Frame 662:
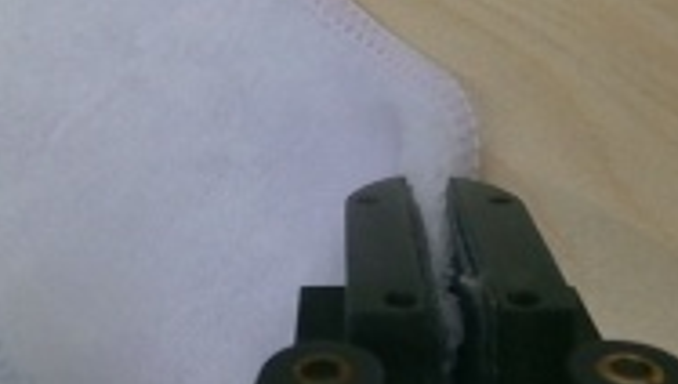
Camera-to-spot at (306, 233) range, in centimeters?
approximately 11.7 centimetres
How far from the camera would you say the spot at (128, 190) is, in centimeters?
approximately 13.2 centimetres
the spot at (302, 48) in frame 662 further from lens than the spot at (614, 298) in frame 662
yes
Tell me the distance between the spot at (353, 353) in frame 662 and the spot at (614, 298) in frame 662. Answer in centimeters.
approximately 5.6 centimetres
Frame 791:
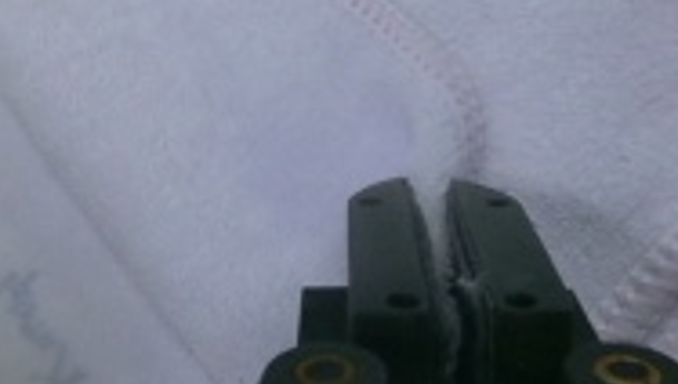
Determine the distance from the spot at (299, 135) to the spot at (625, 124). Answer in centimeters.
approximately 5.6 centimetres
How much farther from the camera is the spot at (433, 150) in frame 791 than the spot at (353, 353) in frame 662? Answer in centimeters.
4.9 centimetres
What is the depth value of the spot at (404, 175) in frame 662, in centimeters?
approximately 11.6 centimetres
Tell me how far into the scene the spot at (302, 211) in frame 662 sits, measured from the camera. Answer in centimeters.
approximately 12.0 centimetres
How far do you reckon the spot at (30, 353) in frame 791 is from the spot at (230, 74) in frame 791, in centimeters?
approximately 6.3 centimetres
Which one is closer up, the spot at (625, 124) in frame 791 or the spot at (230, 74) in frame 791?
the spot at (625, 124) in frame 791
